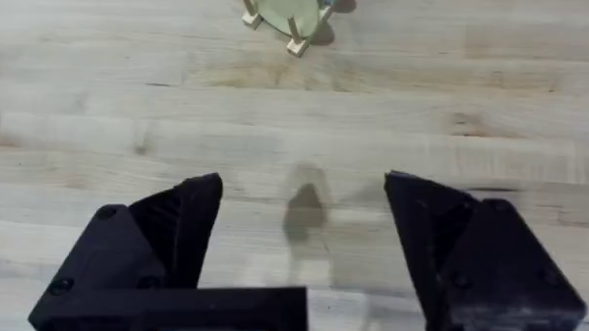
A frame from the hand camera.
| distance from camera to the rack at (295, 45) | 41.8 cm |
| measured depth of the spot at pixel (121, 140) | 44.5 cm |
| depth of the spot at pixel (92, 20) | 47.2 cm |
